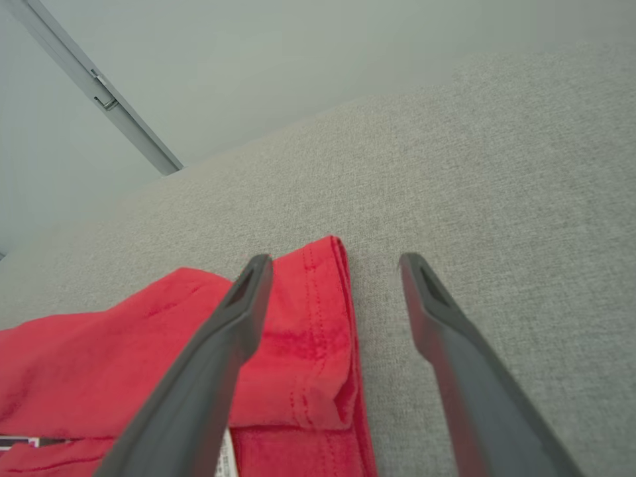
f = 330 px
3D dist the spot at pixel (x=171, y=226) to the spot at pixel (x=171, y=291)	11.8 cm
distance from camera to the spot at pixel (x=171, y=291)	19.7 cm
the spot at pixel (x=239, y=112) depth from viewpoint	65.0 cm
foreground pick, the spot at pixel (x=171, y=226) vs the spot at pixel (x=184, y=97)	The spot at pixel (x=171, y=226)
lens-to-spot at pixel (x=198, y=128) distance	69.4 cm
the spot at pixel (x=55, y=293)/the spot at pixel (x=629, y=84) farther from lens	The spot at pixel (x=55, y=293)
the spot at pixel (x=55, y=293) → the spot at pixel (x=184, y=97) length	47.0 cm
